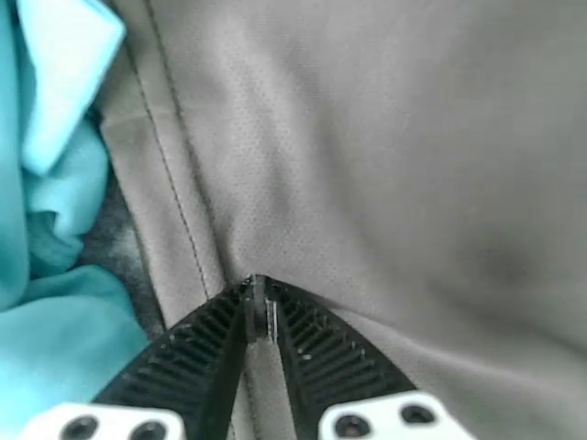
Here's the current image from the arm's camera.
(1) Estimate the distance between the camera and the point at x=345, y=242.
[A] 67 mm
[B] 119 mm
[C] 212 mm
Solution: [B]
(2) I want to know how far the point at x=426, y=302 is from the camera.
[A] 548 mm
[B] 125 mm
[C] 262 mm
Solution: [B]
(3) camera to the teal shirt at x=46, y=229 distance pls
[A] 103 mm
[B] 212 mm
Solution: [A]
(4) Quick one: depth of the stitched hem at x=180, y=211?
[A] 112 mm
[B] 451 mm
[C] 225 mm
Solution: [A]
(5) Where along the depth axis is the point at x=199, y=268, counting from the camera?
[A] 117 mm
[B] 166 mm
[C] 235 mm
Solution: [A]
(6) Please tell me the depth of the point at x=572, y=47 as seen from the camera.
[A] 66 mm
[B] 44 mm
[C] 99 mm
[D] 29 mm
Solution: [C]
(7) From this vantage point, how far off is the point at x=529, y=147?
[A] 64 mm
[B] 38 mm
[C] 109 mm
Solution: [C]
